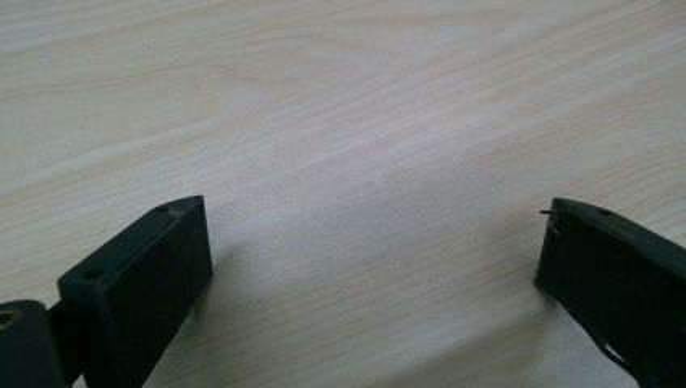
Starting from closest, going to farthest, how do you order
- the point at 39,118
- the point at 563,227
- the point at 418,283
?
the point at 563,227
the point at 418,283
the point at 39,118

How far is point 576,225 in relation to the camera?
0.234ft

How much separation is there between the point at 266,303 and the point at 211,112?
7.0cm

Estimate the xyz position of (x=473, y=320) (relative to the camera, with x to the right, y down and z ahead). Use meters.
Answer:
(0.035, 0.034, 0.093)

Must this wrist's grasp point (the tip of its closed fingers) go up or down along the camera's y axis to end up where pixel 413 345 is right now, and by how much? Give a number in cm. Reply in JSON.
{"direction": "down", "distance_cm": 3.3}

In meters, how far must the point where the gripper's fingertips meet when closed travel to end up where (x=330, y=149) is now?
0.026

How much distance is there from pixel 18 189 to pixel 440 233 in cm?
13.2

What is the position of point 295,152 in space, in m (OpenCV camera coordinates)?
(-0.015, -0.013, 0.116)

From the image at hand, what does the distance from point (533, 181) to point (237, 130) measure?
100 mm

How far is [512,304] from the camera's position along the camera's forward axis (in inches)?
3.75

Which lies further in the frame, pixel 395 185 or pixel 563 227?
pixel 395 185

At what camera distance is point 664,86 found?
5.15 inches

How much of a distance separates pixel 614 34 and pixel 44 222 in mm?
219

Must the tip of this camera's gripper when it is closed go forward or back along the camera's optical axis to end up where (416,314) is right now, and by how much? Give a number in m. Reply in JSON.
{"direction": "back", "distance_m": 0.018}

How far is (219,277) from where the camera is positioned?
0.323 feet

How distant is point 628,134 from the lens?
120 mm

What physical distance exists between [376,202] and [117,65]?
0.114 metres

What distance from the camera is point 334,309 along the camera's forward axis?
9.4cm

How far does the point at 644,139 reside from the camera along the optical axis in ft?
0.392

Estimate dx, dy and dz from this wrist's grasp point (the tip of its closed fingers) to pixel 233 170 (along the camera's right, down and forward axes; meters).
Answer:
(-0.046, -0.014, 0.001)

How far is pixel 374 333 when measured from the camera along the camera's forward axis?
0.092 metres

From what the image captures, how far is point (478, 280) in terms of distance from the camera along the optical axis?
0.322 feet

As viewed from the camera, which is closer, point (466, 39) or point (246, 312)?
point (246, 312)

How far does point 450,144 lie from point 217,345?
0.093 meters

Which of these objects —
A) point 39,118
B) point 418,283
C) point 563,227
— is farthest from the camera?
point 39,118

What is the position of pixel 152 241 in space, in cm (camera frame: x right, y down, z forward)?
(-3.4, 0.9, 6.3)

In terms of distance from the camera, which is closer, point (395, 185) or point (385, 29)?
point (395, 185)
